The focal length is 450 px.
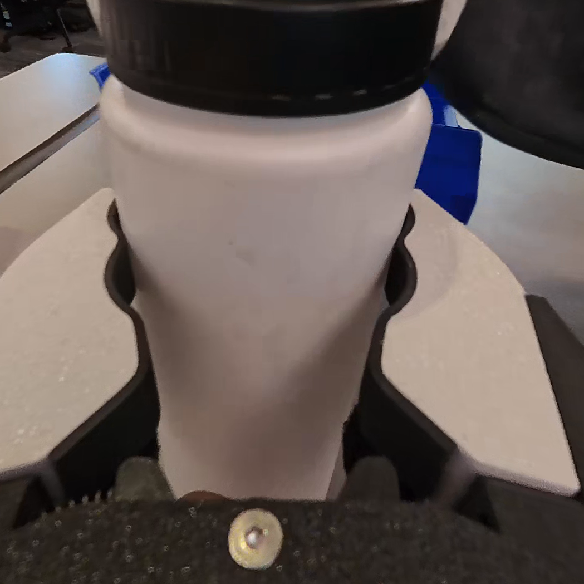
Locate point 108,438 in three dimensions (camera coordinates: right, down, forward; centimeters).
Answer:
(-2.8, 2.1, 7.0)

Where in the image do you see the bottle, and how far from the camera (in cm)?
(266, 271), 8.7 cm

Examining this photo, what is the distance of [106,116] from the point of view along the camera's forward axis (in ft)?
0.26

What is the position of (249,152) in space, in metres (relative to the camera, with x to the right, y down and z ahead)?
(-0.007, -0.023, 0.070)

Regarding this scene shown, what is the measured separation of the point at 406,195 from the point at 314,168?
29 mm

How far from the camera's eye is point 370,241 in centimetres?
9.2

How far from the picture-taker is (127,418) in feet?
0.23

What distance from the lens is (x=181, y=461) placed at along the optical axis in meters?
0.14

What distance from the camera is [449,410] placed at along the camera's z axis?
0.235 feet

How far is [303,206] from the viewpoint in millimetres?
77

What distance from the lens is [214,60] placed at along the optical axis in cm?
6.1

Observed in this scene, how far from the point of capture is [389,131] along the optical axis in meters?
0.08

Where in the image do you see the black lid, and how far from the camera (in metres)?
[269, 45], 0.060 metres
